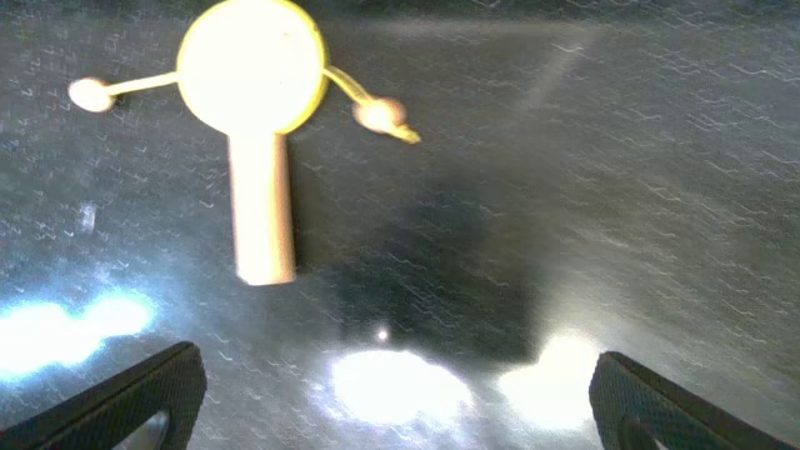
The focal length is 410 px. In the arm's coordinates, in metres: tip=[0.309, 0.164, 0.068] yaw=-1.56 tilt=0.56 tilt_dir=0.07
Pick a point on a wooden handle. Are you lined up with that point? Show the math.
Wooden handle: pixel (256, 151)
Spot straight below the gripper: (419, 297)
Offset right in the image ~ -0.060 m
Offset up in the image ~ 0.056 m
Image right, in the arm's axes = (cos(yaw), sin(yaw)) = (cos(-1.56), sin(-1.56)) = (0.011, -1.000)
Image up, in the arm's axes = (-sin(yaw), cos(yaw)) = (1.000, 0.011)
Move = offset right * image right + offset up * image up = -0.060 * (0.011, -1.000) + 0.056 * (1.000, 0.011) = (0.055, 0.061) m
New position = tip + move = (0.309, 0.164) + (0.055, 0.061) = (0.364, 0.225) m
Length of the move = sqrt(0.055**2 + 0.061**2) = 0.082 m
Lined up (within 0.02 m)? 0.082 >= 0.02, so no
